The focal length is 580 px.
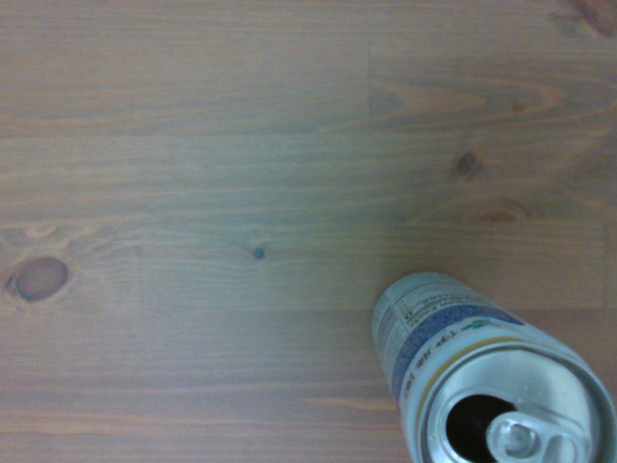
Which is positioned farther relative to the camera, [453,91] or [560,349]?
[453,91]

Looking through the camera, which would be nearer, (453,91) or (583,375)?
(583,375)

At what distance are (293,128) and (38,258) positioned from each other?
139 mm

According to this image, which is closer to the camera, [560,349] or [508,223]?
[560,349]

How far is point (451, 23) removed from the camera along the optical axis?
0.915 ft

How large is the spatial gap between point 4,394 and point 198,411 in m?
0.096

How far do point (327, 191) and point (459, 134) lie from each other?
69 millimetres

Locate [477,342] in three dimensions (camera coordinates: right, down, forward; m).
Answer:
(0.044, 0.031, 0.154)

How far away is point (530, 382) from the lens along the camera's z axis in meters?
0.150

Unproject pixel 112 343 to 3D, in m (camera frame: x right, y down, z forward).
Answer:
(-0.097, 0.058, 0.289)

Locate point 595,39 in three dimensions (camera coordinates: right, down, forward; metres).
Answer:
(0.135, -0.088, 0.279)

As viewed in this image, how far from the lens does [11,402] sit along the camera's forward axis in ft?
0.955

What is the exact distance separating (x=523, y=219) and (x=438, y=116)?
0.065m

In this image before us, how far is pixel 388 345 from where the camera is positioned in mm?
217

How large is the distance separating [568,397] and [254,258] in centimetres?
16.6

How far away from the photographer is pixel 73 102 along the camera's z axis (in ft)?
0.930

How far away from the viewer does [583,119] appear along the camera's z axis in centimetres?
28.0

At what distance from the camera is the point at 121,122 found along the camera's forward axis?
0.283 meters

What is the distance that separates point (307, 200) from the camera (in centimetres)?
28.4

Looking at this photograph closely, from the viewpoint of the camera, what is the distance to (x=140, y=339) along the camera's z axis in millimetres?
288

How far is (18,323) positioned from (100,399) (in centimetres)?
5.5
